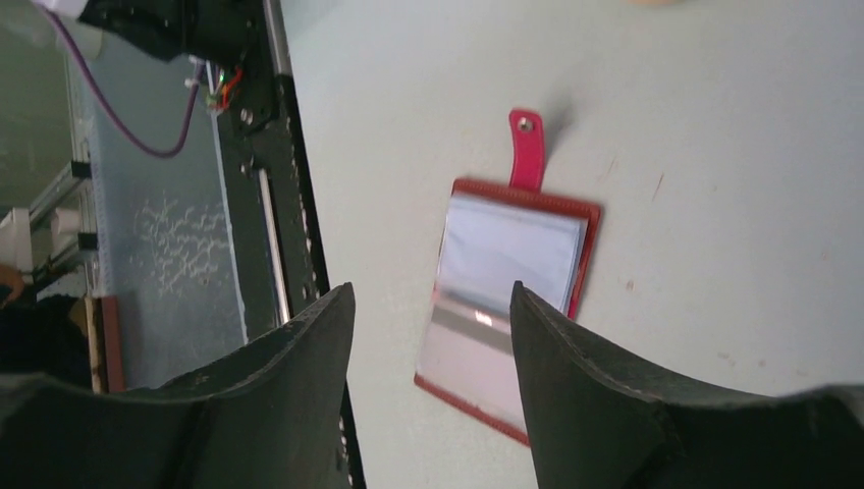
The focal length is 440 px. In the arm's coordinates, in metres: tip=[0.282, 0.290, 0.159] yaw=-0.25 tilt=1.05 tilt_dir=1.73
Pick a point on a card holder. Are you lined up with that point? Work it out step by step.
Card holder: at (520, 231)
Going straight down, the gripper lands at: (563, 278)
Offset right in the picture ≈ -0.027 m
Offset up in the picture ≈ 0.029 m
Picture right, in the arm's axes = (cos(yaw), sin(yaw)) = (cos(-0.25), sin(-0.25)) = (0.969, -0.247)
Picture up, in the arm's axes = (-sin(yaw), cos(yaw)) = (0.247, 0.969)
Move = offset right * picture right + offset up * picture up = -0.027 * (0.969, -0.247) + 0.029 * (0.247, 0.969) = (-0.019, 0.035) m
New position = tip + move = (0.282, 0.290) + (-0.019, 0.035) = (0.263, 0.325) m
Length of the move = sqrt((-0.019)^2 + 0.035^2) = 0.040 m
Lined up (within 0.02 m)? 0.040 >= 0.02, so no
